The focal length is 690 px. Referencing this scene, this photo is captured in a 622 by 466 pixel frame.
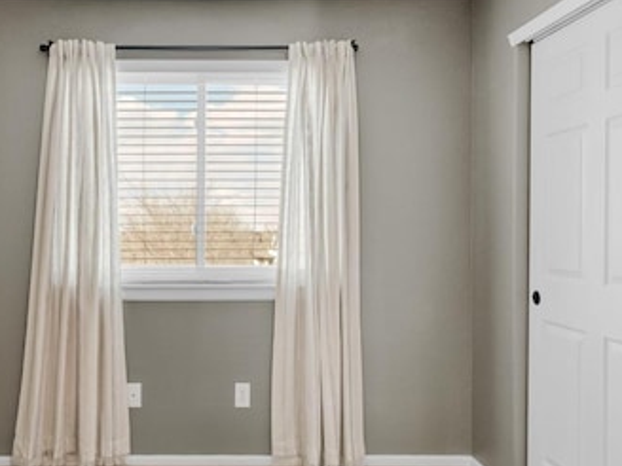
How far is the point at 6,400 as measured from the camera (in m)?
3.60

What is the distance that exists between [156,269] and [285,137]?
0.99 m

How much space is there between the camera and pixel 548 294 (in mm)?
3058

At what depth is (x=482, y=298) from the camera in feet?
11.9

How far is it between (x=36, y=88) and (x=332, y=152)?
1604 millimetres

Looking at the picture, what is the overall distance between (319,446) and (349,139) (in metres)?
1.59

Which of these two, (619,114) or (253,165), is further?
(253,165)

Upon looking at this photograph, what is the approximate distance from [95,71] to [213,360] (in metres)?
1.65

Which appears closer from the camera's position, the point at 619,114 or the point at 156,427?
the point at 619,114

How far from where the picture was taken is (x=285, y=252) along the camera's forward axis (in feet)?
11.8

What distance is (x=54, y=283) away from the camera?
3505 mm

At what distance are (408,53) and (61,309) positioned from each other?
89.3 inches

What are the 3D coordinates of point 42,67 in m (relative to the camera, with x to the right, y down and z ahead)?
(-1.43, -0.88, 3.61)

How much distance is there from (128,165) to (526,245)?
207 centimetres

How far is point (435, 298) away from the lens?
3770mm

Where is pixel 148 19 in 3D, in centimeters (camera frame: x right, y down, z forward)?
(-87, -114, 365)

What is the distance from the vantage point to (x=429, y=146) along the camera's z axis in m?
3.75

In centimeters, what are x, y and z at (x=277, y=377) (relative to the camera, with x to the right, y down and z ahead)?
(-18, 76, 362)

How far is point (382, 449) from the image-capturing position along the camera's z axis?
147 inches

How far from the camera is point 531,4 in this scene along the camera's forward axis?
308 cm

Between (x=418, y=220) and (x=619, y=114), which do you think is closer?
(x=619, y=114)
